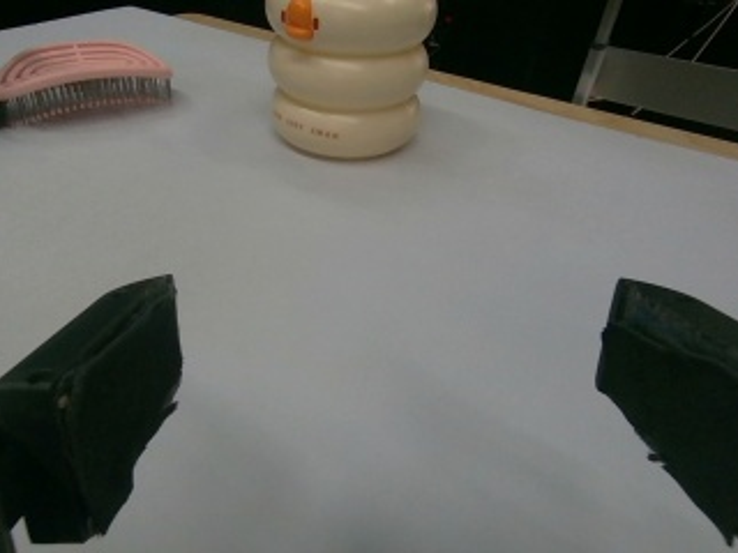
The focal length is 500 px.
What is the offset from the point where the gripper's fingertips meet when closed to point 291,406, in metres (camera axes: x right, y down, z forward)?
(-0.029, 0.040, 0.064)

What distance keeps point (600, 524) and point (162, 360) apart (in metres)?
0.141

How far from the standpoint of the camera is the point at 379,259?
0.246 m

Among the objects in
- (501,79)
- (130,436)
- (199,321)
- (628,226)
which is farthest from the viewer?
(501,79)

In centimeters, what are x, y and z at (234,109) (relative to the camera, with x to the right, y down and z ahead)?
(-10.3, -12.7, 37.6)

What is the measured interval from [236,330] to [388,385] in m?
0.066

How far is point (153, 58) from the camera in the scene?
359 millimetres

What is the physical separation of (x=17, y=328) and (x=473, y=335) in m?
0.186

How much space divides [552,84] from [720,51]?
0.463m

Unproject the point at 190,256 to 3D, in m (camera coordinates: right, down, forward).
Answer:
(-0.086, -0.009, 0.236)

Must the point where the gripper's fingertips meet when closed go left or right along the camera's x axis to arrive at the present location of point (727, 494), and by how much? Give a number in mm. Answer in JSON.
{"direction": "right", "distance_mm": 46}

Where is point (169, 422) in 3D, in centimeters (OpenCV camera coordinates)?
(-6.8, 5.0, 16.6)

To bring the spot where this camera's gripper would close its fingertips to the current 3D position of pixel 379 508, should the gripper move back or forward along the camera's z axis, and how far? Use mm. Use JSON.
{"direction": "forward", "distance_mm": 39}

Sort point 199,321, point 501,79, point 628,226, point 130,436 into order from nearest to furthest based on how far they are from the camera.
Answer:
point 130,436, point 199,321, point 628,226, point 501,79

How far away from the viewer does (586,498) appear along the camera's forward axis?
0.524 feet

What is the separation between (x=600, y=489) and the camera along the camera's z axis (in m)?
0.163

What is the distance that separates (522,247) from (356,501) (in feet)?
0.525

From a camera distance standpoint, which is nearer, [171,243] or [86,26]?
[171,243]

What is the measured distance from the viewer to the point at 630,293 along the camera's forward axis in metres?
0.087

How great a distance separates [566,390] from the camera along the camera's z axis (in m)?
0.193

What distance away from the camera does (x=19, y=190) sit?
0.885 ft

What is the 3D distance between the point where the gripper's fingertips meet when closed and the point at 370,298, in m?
0.111

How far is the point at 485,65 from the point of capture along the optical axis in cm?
185.0

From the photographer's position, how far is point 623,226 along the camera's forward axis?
28.4cm

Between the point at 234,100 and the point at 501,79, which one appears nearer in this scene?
the point at 234,100

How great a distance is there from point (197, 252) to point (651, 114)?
68.79 inches
